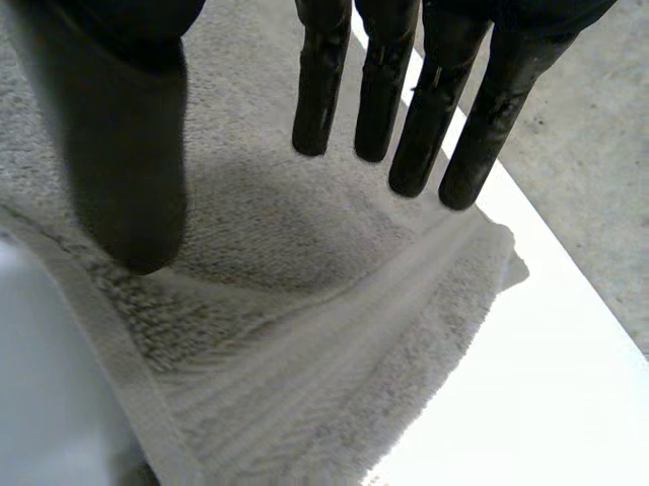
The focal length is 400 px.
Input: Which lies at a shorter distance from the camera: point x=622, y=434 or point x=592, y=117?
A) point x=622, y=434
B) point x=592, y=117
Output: A)
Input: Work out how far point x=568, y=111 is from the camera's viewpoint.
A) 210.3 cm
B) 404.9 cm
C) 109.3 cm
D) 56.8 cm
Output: D)
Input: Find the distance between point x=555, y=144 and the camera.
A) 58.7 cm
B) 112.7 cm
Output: A)
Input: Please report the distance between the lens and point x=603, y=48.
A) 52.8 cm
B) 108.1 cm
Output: A)
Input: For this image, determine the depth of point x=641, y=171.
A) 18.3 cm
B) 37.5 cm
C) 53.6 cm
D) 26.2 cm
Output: C)
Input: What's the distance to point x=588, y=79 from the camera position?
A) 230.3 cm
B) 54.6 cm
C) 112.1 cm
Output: B)
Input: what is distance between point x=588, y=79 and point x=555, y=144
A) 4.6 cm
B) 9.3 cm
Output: B)
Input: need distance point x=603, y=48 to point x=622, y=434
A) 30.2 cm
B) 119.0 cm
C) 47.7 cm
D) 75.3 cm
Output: C)
